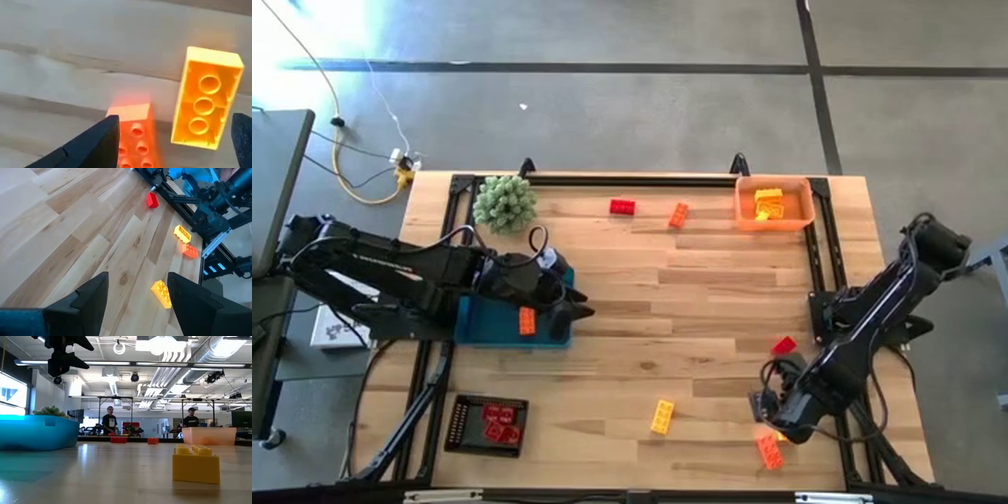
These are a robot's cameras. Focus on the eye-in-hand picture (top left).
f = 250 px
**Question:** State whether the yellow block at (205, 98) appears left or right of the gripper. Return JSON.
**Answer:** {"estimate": "right"}

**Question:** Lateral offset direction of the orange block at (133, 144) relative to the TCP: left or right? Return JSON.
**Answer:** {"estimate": "left"}

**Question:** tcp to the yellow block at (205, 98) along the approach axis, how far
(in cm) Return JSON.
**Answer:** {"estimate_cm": 4.2}

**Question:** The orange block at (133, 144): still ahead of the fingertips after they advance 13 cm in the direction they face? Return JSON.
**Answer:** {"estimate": false}

